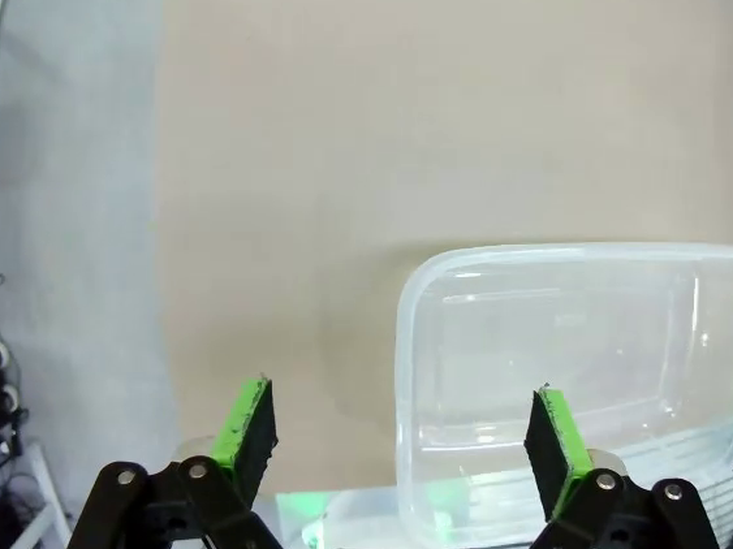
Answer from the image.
| lens-to-point (724, 375) distance | 41 cm |
| lens-to-point (21, 357) distance | 122 cm |
| lens-to-table near (414, 117) distance | 35 cm |
